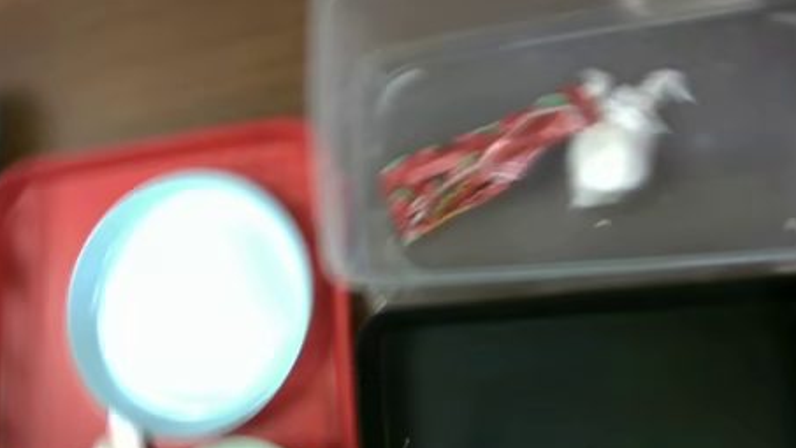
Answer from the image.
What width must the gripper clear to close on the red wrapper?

4.1 cm

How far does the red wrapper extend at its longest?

13.9 cm

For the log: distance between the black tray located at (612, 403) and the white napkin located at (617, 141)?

15.3 cm

